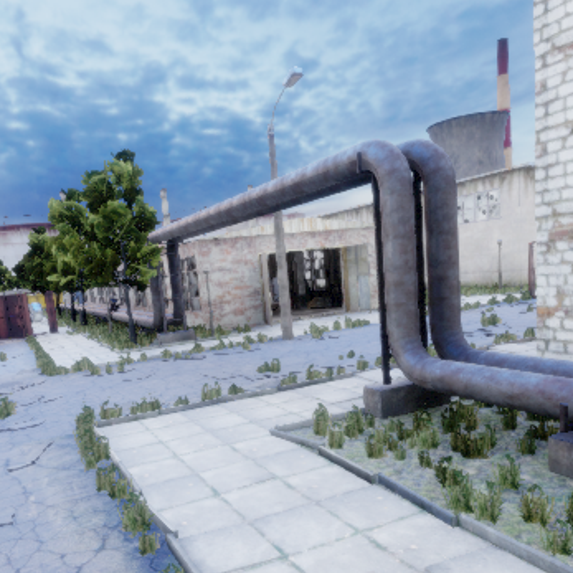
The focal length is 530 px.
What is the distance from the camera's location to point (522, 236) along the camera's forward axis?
38.4 meters

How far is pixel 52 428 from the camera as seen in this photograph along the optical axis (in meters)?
11.4

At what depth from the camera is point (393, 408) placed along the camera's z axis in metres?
10.6

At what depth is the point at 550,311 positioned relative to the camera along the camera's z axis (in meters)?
12.5

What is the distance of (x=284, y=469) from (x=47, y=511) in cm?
366

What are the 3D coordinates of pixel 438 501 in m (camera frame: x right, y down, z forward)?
(1.94, 2.81, 6.81)

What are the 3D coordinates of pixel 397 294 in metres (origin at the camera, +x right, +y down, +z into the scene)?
(1.97, 0.23, 10.08)

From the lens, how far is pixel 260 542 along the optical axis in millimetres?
5878

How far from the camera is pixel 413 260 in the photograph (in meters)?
10.1

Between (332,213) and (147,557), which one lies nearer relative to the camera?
(147,557)

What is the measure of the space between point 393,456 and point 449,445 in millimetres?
1055

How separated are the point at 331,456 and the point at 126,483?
10.7ft

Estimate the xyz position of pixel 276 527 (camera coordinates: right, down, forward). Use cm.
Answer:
(-13, 301, 626)

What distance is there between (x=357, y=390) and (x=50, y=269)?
1146 inches

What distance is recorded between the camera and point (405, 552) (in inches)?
220

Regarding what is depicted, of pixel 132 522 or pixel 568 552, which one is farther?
pixel 132 522

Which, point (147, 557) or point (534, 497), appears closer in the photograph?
point (147, 557)

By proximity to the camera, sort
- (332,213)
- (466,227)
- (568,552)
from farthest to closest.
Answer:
1. (332,213)
2. (466,227)
3. (568,552)

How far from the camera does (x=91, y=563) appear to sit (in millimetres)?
5543

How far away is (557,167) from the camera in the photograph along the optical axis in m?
12.3

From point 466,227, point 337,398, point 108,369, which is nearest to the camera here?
point 337,398

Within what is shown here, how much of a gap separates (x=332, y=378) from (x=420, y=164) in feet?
19.9

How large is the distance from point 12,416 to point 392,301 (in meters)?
9.86
